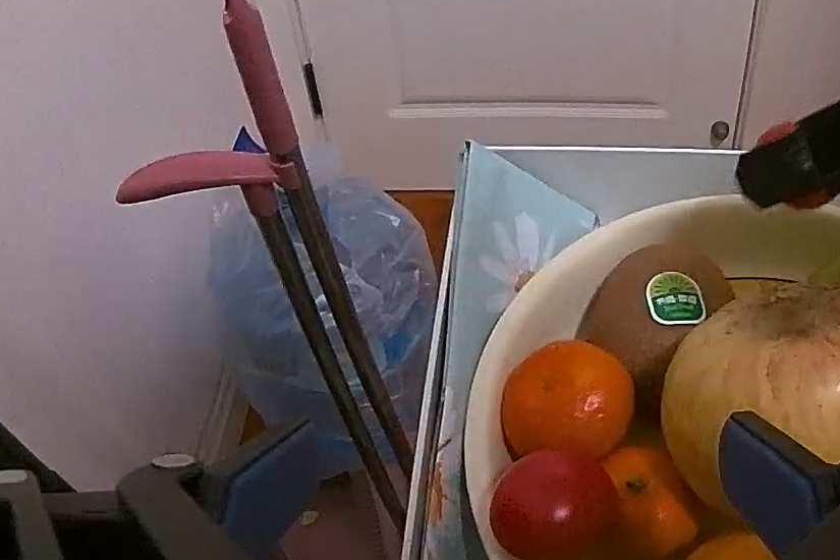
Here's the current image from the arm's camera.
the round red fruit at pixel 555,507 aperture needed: 1.3 inches
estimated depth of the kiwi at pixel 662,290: 9.4 inches
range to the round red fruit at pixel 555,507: 7.0 inches
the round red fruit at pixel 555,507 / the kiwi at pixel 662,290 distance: 3.4 inches
